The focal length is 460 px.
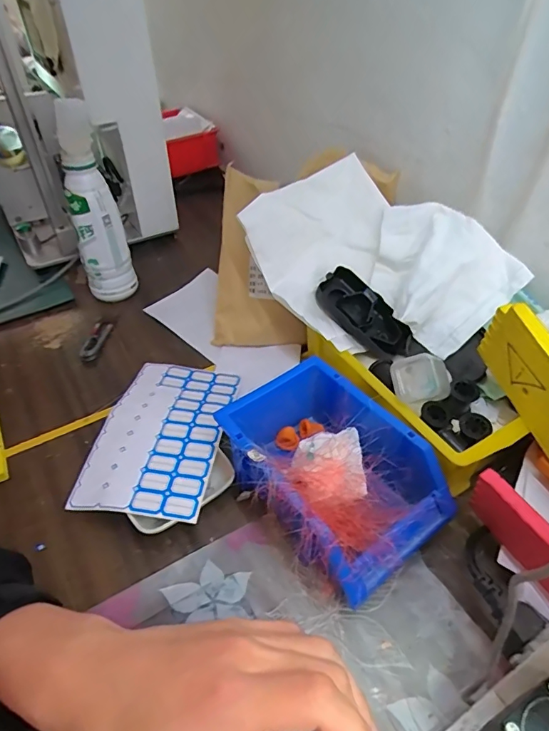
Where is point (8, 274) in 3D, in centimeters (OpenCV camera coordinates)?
(-40.7, -13.9, 69.8)

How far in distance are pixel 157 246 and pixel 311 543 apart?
61.3cm

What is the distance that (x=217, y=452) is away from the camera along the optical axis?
43.4cm

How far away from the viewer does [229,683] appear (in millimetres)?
194

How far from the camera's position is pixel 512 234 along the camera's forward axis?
470mm

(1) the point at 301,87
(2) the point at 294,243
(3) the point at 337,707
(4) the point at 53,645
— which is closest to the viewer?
(3) the point at 337,707

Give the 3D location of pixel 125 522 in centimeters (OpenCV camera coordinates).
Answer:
(-12.8, 13.6, 39.3)

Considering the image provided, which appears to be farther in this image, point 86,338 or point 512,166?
point 86,338

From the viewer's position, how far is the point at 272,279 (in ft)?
1.646

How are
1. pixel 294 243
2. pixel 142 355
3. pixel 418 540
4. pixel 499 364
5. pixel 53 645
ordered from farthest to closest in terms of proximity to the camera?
pixel 142 355 → pixel 294 243 → pixel 499 364 → pixel 418 540 → pixel 53 645

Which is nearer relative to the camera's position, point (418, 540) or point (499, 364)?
point (418, 540)

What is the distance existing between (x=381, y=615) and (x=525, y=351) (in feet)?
0.766

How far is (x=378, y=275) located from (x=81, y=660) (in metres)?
0.438

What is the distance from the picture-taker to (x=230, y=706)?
0.186 m

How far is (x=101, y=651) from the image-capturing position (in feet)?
0.750

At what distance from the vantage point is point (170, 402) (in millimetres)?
486

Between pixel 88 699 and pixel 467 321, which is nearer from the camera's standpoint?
pixel 88 699

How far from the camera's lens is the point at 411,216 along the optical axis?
501 mm

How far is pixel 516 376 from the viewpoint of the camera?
378mm

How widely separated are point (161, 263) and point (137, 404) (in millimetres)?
344

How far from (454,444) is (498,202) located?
262 mm

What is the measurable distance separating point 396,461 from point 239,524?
14.9 centimetres

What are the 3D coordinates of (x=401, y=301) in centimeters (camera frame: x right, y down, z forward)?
(13.4, -6.8, 48.2)
